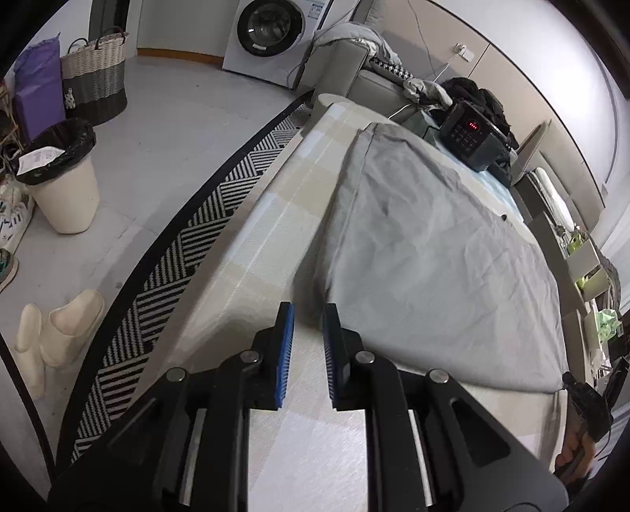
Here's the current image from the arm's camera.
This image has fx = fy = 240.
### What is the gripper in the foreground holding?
Nothing

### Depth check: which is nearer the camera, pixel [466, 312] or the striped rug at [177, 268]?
pixel [466, 312]

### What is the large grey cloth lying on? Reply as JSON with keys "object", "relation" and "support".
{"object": "grey cloth", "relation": "on", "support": "table"}

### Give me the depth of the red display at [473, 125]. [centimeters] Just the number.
71.9

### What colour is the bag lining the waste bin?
Black

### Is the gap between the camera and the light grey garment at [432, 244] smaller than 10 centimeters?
no

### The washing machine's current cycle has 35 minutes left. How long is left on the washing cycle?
35 minutes

